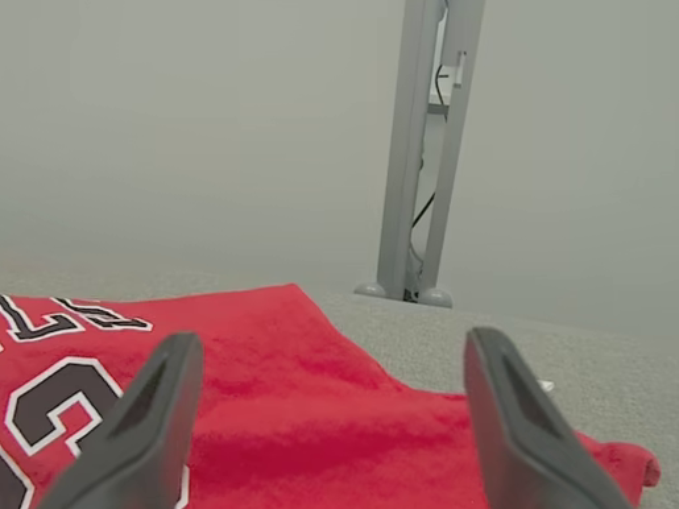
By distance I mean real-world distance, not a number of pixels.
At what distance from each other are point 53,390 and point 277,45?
1.606 ft

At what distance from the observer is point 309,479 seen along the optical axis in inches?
9.72

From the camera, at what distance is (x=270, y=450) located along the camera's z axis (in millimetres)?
246

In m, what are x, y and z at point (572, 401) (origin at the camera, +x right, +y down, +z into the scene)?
(0.122, 0.077, 0.338)

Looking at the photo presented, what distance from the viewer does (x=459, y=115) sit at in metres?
0.66

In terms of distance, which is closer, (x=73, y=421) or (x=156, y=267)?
(x=73, y=421)

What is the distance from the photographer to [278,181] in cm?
70.5

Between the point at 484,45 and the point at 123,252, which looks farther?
the point at 123,252

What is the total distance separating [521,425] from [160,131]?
2.215 ft

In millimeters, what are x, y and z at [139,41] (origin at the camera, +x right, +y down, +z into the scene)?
(-206, -217, 672)

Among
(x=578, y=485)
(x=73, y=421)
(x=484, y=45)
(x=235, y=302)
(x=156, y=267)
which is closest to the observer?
(x=578, y=485)

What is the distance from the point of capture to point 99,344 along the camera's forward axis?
0.25 metres

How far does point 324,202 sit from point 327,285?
3.83 inches

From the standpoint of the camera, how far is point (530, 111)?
0.65 m

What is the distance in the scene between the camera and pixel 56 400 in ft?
0.79

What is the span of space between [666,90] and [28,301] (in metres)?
0.58

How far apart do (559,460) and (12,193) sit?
0.80 m

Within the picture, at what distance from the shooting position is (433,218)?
707mm

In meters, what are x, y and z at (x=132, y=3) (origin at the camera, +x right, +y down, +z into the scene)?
(-0.208, -0.251, 0.659)

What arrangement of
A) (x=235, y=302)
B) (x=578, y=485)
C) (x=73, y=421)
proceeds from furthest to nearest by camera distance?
(x=235, y=302) > (x=73, y=421) > (x=578, y=485)

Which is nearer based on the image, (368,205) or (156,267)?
(156,267)

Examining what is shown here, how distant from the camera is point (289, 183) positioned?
0.70m

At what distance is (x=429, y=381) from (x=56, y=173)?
56.8cm
